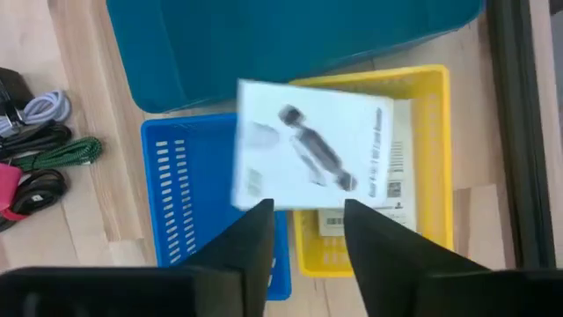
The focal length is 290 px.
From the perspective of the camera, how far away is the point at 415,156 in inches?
9.50

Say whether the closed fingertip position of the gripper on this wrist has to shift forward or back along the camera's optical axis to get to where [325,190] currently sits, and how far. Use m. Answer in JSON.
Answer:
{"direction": "forward", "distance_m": 0.095}

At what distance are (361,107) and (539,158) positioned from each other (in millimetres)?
162

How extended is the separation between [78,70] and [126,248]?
0.195 m

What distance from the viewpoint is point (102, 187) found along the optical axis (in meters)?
0.306

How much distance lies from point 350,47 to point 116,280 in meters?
0.263

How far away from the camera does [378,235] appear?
7.6 centimetres

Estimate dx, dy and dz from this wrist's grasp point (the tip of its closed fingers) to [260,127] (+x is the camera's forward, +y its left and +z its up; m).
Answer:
(0.083, 0.026, 0.041)

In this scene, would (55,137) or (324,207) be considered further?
(55,137)

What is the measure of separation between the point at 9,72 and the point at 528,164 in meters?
0.495

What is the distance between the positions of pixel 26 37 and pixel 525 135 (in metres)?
0.487

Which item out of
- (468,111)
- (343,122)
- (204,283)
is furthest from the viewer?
(468,111)

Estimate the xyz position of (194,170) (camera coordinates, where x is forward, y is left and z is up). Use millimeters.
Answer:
(285, 88, -10)

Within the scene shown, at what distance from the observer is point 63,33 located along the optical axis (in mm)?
291

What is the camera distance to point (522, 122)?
0.773 feet

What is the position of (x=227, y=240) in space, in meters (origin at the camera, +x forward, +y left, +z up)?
(0.071, 0.014, -0.020)

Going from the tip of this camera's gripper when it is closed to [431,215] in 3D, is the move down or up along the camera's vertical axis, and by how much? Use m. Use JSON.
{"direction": "down", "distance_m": 0.026}

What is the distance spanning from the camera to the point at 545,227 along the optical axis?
0.782ft

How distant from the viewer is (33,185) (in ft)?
0.954

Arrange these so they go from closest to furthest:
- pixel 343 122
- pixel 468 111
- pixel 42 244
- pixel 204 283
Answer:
pixel 204 283 → pixel 343 122 → pixel 468 111 → pixel 42 244

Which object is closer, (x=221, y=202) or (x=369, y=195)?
(x=369, y=195)

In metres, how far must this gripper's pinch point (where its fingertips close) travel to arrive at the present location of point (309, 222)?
0.129

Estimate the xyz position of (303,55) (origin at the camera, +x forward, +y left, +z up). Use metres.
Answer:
(0.262, -0.018, 0.097)

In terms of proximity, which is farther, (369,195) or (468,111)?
(468,111)

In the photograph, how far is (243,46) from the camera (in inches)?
10.55

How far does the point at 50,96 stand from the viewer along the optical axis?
0.949ft

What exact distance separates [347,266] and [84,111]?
302 mm
